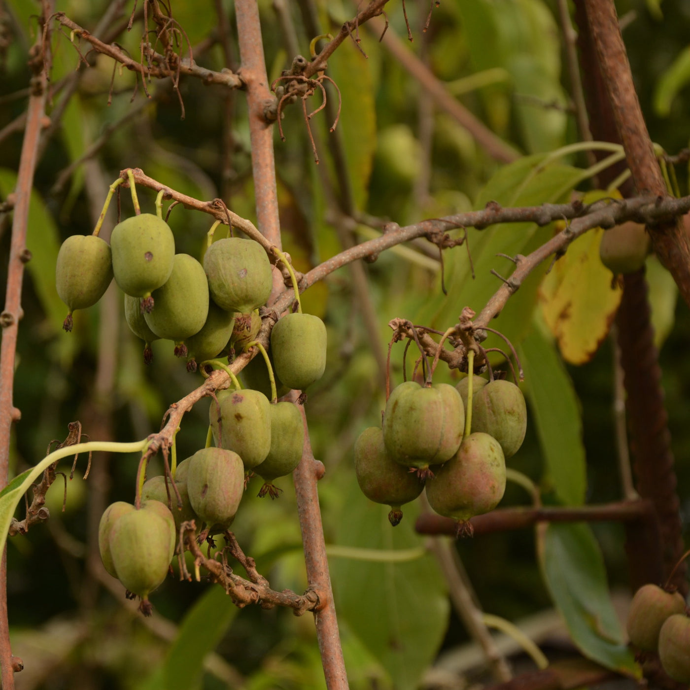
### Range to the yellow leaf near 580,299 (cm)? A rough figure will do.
51cm.

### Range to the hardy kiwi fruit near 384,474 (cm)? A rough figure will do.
35cm.

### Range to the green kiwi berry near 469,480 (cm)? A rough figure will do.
34cm.

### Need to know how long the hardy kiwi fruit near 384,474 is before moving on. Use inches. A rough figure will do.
1in.

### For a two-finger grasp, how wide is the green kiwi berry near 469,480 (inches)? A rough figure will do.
1in.

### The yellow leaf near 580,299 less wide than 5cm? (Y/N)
Y.

